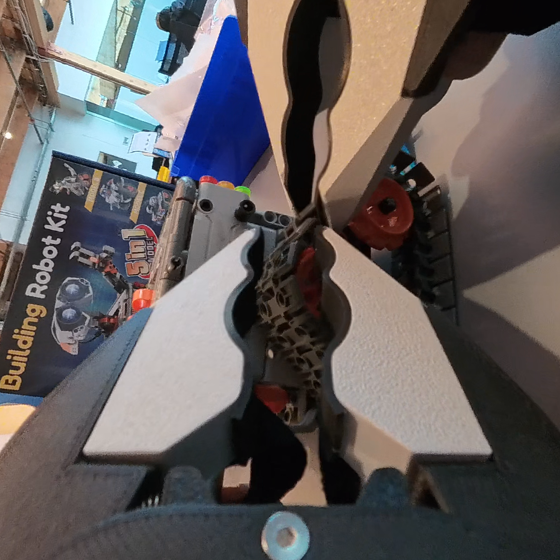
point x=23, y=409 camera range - 36 cm
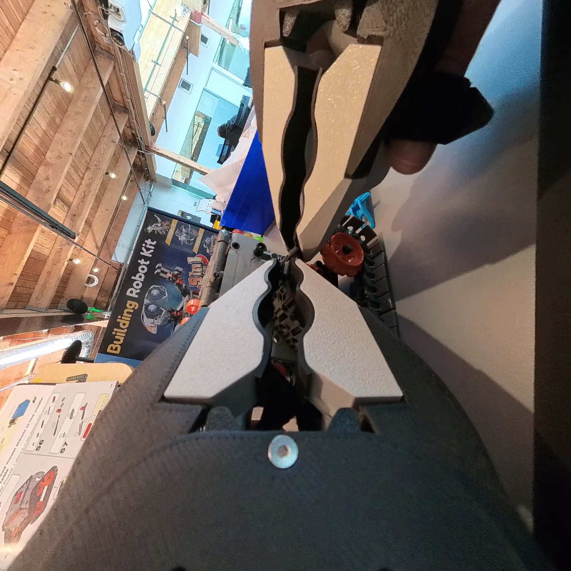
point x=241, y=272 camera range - 15 cm
